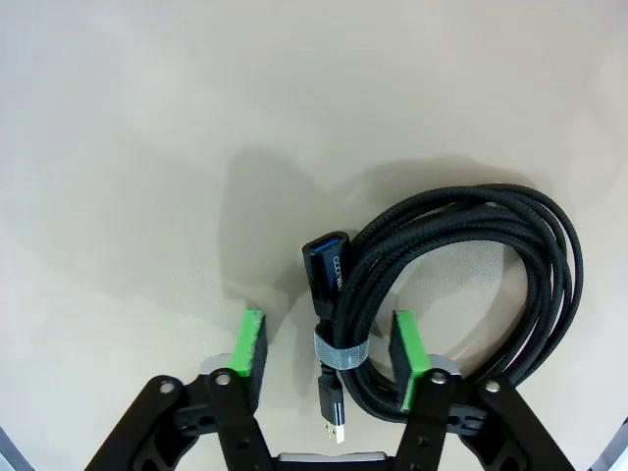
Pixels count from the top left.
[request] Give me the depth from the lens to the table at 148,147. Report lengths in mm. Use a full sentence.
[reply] The distance between the lens and the table at 148,147 is 124 millimeters.
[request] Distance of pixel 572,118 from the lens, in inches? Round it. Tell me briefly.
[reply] Pixel 572,118 has a depth from the camera of 5 inches.
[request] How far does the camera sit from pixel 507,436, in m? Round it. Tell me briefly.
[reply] In camera coordinates, pixel 507,436 has a depth of 0.08 meters.
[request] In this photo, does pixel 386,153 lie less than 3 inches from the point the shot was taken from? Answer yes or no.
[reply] No
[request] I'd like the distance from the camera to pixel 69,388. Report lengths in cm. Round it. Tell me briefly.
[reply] Pixel 69,388 appears at a camera distance of 17 centimeters.
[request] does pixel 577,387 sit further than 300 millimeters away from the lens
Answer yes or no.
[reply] No
